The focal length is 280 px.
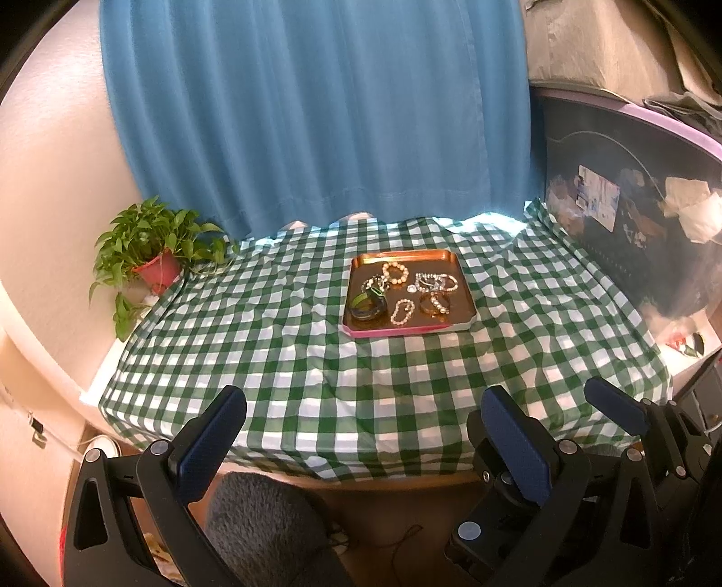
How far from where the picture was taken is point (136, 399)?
442 mm

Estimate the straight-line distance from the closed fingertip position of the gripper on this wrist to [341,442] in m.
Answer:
0.28

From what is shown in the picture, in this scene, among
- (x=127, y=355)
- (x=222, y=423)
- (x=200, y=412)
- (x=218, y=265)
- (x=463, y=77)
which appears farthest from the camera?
(x=218, y=265)

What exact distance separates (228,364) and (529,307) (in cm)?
60.9

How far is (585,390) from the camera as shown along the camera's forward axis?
0.13m

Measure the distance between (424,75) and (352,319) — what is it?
608mm

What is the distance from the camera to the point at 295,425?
15.22 inches

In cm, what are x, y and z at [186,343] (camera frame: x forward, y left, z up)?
(55.7, 41.3, -9.0)

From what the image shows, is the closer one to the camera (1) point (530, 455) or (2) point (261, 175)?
(1) point (530, 455)

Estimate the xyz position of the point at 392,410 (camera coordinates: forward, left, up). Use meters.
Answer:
(0.388, -0.046, -0.155)

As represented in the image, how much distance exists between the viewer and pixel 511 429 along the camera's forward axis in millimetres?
79

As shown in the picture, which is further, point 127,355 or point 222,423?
point 127,355

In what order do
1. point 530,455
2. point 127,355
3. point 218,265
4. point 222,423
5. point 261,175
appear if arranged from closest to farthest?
point 530,455 < point 222,423 < point 127,355 < point 261,175 < point 218,265

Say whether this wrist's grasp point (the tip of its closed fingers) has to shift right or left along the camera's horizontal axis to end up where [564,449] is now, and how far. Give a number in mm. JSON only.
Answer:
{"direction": "right", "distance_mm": 66}

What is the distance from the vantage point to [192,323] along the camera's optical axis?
607 millimetres

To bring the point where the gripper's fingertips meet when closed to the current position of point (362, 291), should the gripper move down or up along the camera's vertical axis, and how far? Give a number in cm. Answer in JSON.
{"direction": "up", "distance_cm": 6.4}

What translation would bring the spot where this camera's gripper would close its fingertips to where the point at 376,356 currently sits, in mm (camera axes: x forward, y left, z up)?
(334, -25, -52)

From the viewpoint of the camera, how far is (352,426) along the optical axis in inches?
14.78

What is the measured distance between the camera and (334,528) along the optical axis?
56.0 centimetres

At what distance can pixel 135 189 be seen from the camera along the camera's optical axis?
2.200ft

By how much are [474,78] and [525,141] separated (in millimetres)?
211

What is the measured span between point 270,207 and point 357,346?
21.97 inches

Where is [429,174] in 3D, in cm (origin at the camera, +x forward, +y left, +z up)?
(66.8, -18.3, 35.1)

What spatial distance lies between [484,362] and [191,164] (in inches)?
36.17

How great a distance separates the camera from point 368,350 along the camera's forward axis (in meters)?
0.47

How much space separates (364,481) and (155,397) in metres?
0.47
